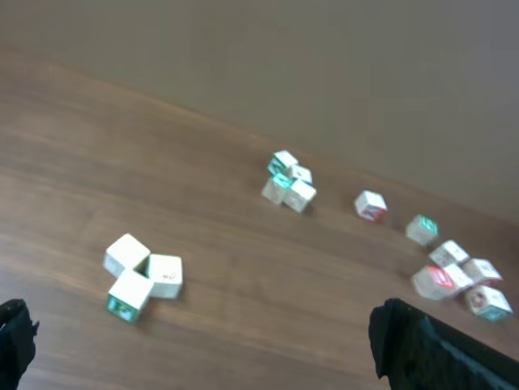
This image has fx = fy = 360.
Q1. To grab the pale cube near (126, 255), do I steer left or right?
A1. Left

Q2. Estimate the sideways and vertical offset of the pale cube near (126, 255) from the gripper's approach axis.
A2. 8 cm left and 13 cm down

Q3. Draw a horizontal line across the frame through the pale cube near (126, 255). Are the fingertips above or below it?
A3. Below

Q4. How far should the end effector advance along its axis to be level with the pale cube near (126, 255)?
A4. Approximately 21 cm

